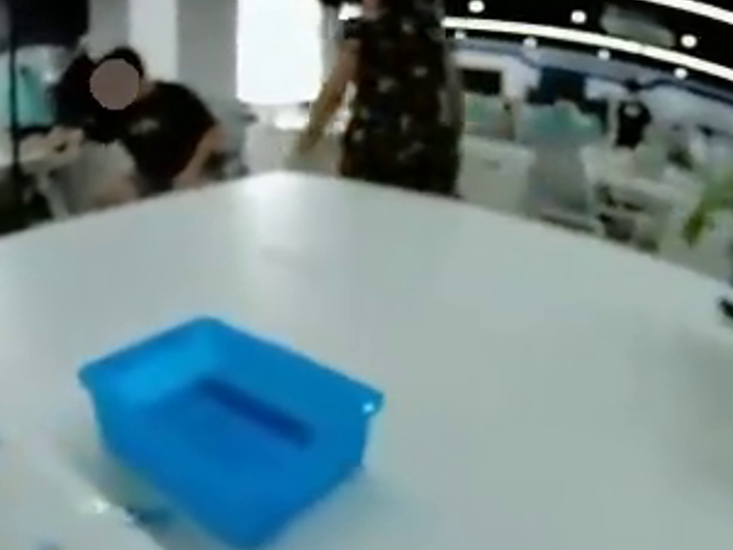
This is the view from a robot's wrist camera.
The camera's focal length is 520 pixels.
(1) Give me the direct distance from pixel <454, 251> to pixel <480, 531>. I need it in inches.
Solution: They're about 22.4 inches apart.
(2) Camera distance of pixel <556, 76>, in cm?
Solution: Close to 499.7 centimeters.
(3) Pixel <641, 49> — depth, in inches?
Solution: I'd say 174.3 inches.
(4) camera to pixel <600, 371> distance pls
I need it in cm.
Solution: The camera is 48.6 centimeters from pixel <600, 371>.
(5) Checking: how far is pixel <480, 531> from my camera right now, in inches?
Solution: Pixel <480, 531> sits about 10.9 inches away.
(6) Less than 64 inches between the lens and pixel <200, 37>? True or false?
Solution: False
